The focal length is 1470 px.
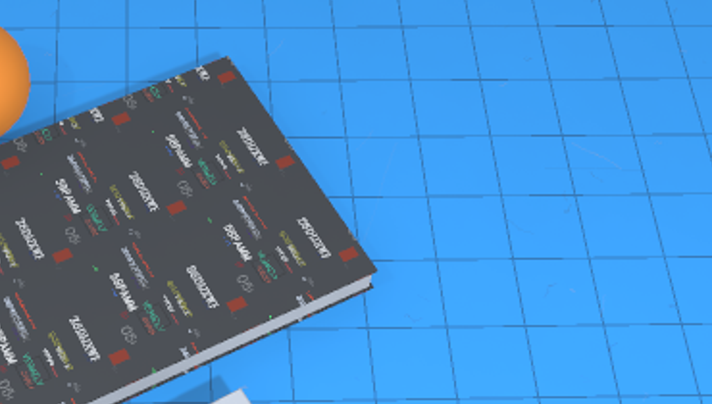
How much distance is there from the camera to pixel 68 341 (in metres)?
0.698

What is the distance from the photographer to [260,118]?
78.8 centimetres

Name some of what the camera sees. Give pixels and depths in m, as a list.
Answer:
- book [97,260]: 0.726 m

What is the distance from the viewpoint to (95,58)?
0.820m

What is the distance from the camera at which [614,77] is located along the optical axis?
0.856m

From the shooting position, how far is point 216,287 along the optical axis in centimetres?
72.5

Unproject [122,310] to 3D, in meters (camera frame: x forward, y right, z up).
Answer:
(0.711, -0.114, -0.053)

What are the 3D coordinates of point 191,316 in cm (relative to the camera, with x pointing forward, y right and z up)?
(71.4, -8.0, -5.6)

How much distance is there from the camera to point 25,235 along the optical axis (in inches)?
28.69

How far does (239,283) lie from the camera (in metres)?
0.728

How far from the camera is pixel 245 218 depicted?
29.55 inches
